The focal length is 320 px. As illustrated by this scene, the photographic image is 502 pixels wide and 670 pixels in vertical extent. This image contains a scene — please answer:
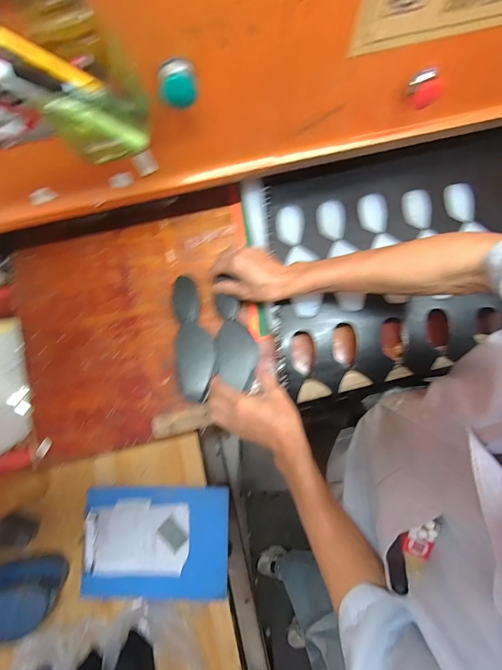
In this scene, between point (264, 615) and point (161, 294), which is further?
point (264, 615)

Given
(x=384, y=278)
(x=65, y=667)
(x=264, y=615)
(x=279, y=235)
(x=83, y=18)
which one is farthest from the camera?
(x=264, y=615)

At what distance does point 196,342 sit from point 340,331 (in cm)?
25.7

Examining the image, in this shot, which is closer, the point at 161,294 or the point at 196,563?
the point at 161,294

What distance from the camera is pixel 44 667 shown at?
606mm

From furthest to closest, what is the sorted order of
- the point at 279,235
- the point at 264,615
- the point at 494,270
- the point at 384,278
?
the point at 264,615
the point at 279,235
the point at 384,278
the point at 494,270

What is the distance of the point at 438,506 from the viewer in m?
0.277

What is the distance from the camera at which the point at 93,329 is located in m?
0.591

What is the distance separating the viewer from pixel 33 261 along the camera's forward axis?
609 mm

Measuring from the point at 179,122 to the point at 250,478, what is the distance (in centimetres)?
138.9

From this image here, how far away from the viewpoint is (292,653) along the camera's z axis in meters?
1.311

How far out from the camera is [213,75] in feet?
1.176

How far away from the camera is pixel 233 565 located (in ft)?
3.894

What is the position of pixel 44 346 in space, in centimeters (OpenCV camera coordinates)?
(-37.6, 2.2, 58.5)

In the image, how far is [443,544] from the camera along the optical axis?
0.917ft

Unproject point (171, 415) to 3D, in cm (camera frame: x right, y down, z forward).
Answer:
(-13.4, 13.5, 54.1)

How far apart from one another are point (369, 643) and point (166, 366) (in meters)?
0.444

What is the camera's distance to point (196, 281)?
601 mm

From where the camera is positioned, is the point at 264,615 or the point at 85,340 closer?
the point at 85,340

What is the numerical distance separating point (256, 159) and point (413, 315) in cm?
35.9

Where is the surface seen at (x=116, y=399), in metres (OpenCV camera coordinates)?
(-0.233, 0.112, 0.557)

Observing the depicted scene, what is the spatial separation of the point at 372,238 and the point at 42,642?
3.310 ft

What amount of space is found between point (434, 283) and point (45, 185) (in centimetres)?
56.0
